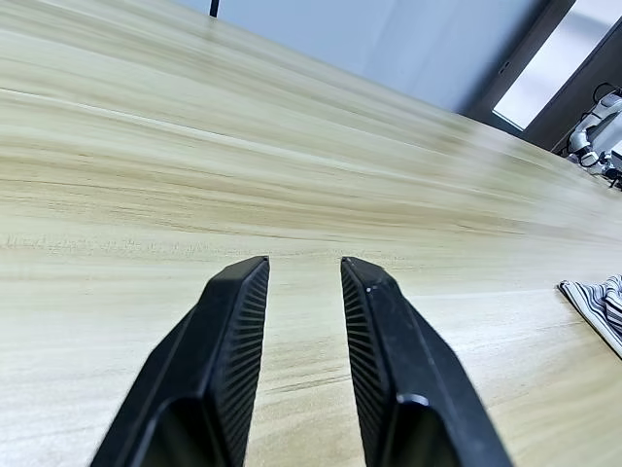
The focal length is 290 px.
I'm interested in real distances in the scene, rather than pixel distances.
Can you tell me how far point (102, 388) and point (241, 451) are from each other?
9.9 cm

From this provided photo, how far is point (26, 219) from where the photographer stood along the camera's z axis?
0.164m

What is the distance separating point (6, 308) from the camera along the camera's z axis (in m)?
0.134

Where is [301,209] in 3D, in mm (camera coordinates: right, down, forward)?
(-13, -37, 274)

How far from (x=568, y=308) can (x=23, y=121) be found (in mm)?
533

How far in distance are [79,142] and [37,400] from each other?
18.3cm

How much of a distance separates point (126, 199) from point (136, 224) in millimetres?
24

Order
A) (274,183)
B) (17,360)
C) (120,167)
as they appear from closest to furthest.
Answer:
1. (17,360)
2. (120,167)
3. (274,183)

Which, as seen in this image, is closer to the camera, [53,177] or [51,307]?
[51,307]

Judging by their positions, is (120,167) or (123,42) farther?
(123,42)

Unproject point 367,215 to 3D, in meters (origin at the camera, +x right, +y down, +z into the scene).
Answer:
(0.056, -0.037, 0.314)

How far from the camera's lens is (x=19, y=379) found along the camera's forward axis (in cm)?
12.0

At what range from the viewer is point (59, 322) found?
0.139 metres

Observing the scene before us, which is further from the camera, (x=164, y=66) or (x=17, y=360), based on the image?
(x=164, y=66)

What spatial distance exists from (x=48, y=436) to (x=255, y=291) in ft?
0.370

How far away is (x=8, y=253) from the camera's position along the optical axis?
14.9cm

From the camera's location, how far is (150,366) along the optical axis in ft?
0.203

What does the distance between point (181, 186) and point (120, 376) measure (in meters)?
0.145

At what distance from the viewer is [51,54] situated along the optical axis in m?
0.285

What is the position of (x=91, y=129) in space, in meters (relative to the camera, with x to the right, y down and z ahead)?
(-0.177, -0.095, 0.233)

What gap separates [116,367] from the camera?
0.136m

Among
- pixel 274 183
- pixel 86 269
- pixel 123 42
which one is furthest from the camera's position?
pixel 123 42

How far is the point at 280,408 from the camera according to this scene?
14.9cm
